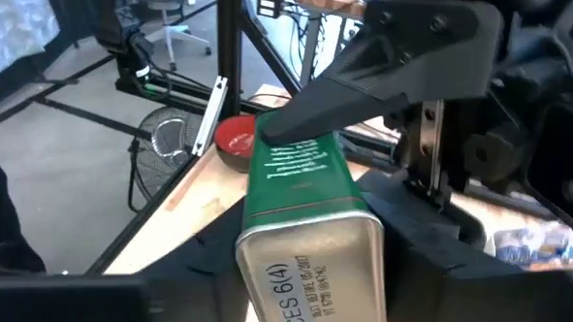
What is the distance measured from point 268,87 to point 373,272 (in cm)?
72.7

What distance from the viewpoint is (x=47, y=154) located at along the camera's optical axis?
1.65 m

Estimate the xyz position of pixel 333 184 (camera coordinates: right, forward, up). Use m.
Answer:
(0.012, 0.082, -0.006)

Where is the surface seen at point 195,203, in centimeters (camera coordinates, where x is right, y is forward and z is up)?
(-14.5, 50.0, -6.7)

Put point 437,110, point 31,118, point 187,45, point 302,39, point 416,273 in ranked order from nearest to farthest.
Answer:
point 416,273
point 437,110
point 302,39
point 31,118
point 187,45

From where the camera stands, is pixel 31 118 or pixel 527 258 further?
pixel 31 118

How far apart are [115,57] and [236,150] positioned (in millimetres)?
350

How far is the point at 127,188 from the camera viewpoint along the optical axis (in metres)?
1.53

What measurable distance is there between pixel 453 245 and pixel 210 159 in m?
0.54

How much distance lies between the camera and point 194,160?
0.57m

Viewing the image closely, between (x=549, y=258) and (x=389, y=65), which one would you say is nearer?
(x=389, y=65)

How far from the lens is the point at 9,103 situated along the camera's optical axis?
6.294 ft

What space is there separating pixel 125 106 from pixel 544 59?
7.395 ft

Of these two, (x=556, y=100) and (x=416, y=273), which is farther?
(x=556, y=100)

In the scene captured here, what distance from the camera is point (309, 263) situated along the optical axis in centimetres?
7.3

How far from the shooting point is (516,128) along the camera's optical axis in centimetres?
12.6

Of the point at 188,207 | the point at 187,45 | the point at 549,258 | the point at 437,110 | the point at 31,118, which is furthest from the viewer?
the point at 187,45

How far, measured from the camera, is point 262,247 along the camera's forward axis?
2.77 inches

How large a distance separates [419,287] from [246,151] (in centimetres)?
47.5

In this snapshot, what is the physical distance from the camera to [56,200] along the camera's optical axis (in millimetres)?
1444

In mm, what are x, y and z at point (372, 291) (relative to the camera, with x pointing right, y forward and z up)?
(21, 77, -32)

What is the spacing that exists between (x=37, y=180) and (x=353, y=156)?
63.94 inches

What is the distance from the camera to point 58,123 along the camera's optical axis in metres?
1.83
